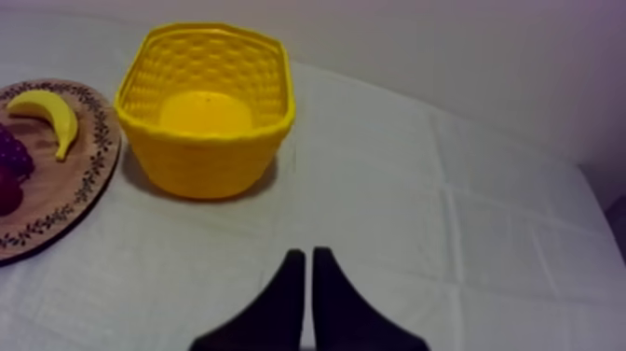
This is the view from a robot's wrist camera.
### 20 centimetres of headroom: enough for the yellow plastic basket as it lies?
Yes

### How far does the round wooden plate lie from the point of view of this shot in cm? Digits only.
31.2

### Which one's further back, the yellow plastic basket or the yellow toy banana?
yellow plastic basket

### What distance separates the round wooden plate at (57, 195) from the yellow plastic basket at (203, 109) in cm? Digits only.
22.9

